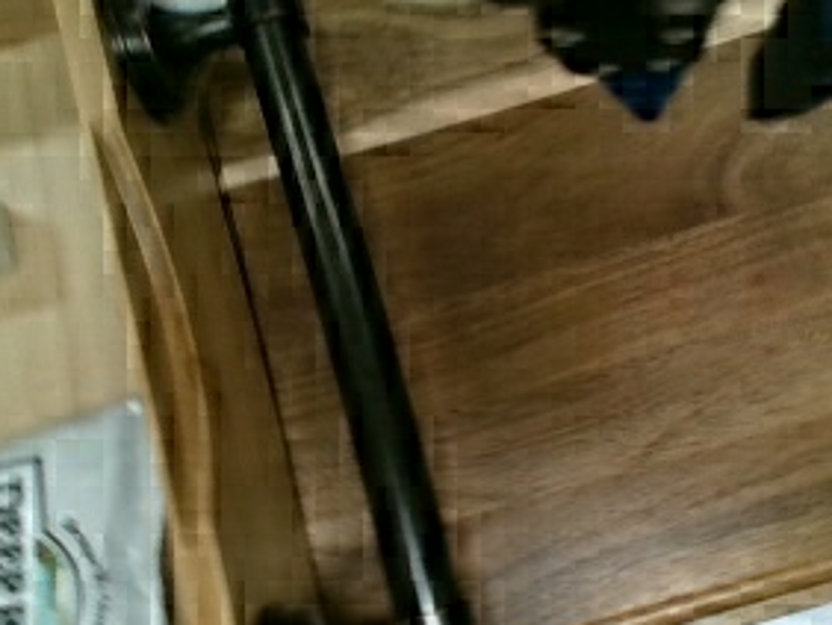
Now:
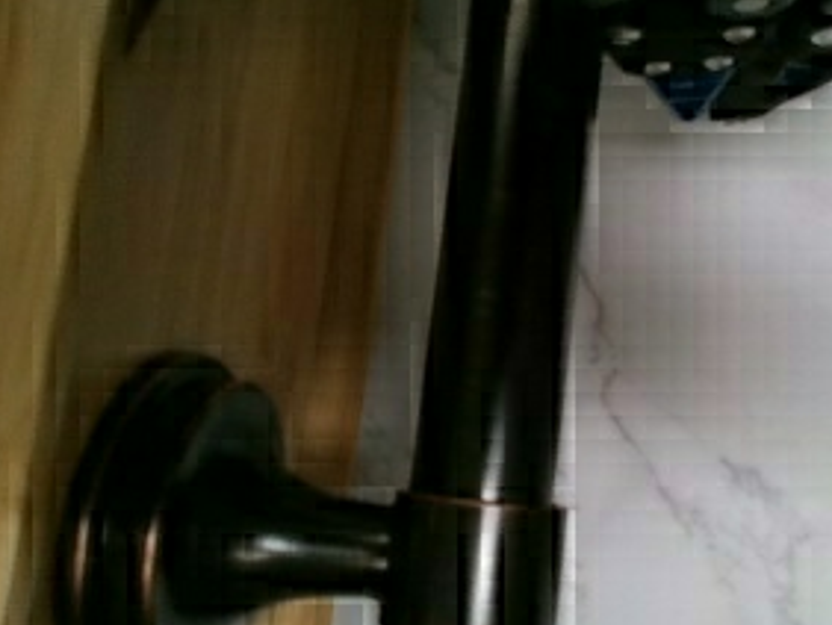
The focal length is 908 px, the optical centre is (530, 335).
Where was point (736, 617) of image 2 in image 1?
out of view
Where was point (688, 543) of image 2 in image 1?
out of view
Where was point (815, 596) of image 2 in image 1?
out of view
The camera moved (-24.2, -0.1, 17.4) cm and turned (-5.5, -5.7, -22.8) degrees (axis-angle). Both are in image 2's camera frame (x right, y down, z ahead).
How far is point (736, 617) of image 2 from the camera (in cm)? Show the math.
In image 1: out of view, so can't triangulate
Depth ≈ 20.1 cm
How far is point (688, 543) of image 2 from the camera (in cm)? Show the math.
In image 1: out of view, so can't triangulate
Depth ≈ 20.4 cm
